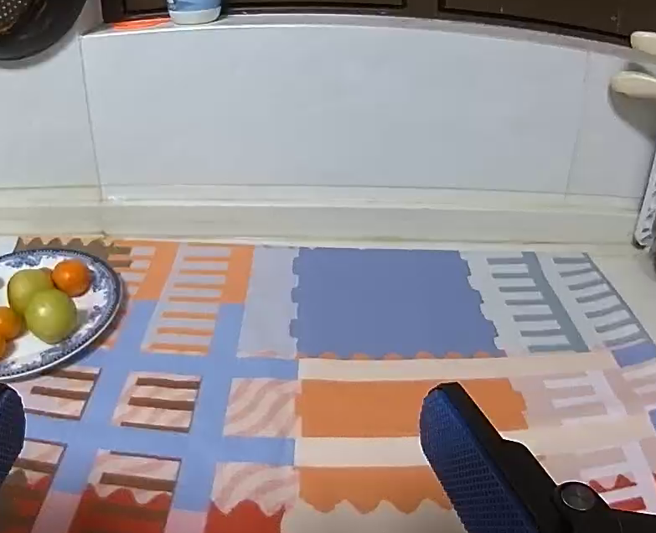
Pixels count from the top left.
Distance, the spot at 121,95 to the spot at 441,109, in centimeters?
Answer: Straight line: 35.9 cm.
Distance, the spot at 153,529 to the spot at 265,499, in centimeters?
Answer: Straight line: 7.4 cm.
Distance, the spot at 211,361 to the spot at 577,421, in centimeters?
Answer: Straight line: 31.1 cm.
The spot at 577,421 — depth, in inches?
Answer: Roughly 14.8 in.
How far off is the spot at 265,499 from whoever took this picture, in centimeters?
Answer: Estimated at 31.2 cm.
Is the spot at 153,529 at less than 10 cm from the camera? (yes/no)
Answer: No.
